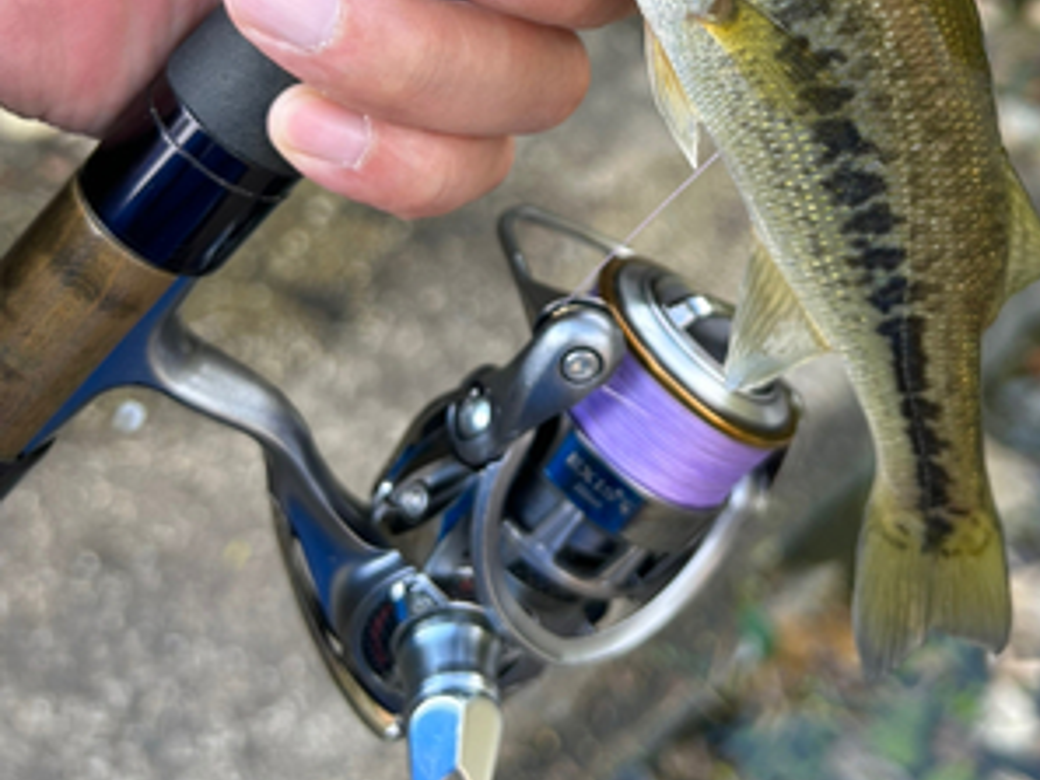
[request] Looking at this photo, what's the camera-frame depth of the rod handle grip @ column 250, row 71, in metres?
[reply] 0.319
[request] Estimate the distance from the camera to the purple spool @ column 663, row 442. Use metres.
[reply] 0.344
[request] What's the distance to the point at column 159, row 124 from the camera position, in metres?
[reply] 0.319
